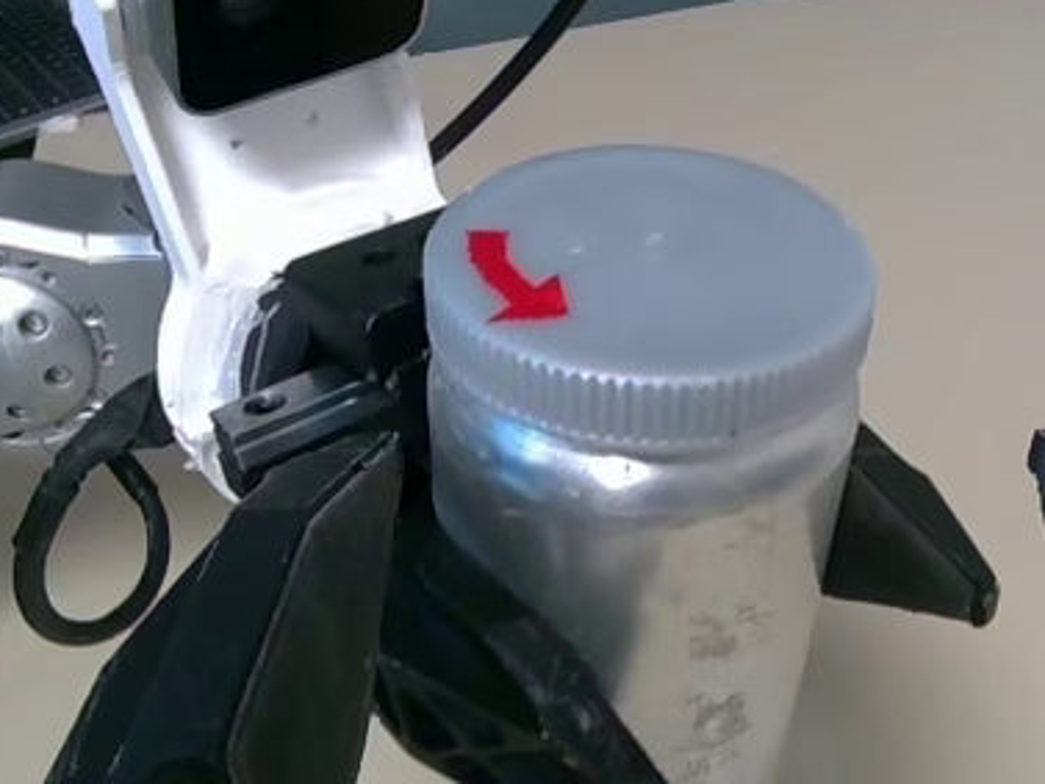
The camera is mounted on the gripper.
For my lab report, what is the width of the grey cap? Tell me briefly.
Answer:
I'd say 5.4 cm.
